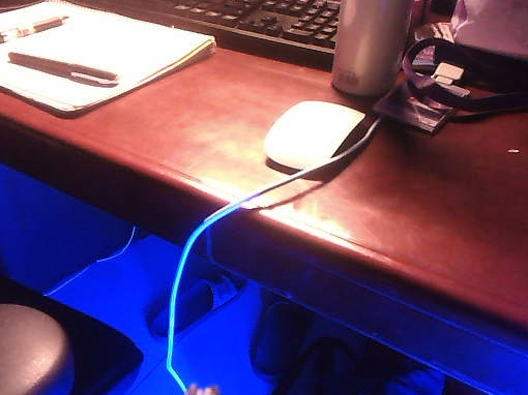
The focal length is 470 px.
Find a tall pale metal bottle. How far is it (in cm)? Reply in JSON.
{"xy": [375, 24], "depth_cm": 42.7}
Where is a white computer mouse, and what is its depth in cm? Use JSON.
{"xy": [313, 135], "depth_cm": 37.8}
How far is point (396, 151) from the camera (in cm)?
38.7
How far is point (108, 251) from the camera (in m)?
1.341
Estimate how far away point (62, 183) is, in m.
0.421
